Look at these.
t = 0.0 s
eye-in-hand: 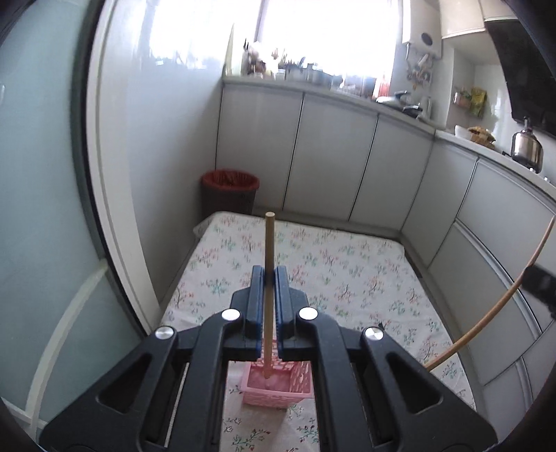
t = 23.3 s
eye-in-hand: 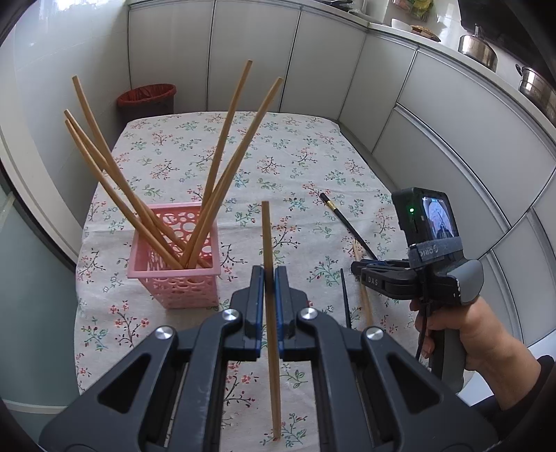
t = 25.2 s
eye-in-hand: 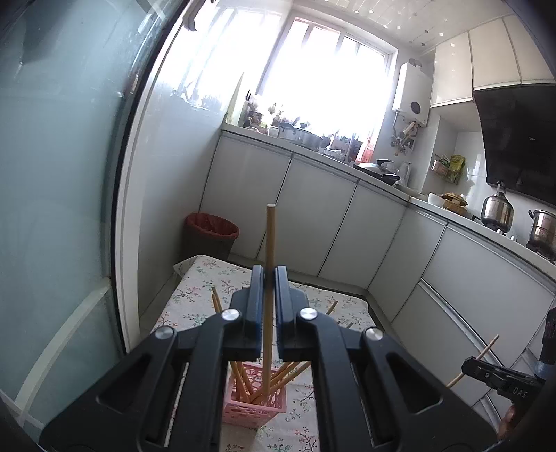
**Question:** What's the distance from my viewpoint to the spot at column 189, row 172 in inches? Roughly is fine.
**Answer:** 32

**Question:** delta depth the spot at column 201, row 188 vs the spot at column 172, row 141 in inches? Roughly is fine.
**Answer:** 21

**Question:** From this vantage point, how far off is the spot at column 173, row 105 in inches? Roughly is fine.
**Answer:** 19

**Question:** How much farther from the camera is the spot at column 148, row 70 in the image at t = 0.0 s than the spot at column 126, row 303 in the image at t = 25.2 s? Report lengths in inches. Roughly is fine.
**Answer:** 2

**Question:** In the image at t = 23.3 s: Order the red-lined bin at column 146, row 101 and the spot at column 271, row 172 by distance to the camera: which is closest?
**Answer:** spot at column 271, row 172

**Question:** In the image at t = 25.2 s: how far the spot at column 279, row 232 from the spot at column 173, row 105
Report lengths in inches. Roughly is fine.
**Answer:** 35

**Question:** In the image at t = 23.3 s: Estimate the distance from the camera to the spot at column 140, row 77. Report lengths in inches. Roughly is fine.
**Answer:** 28

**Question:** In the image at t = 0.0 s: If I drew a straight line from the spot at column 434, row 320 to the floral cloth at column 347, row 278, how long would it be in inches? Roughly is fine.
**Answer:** 10

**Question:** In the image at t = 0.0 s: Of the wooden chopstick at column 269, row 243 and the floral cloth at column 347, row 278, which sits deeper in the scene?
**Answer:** floral cloth

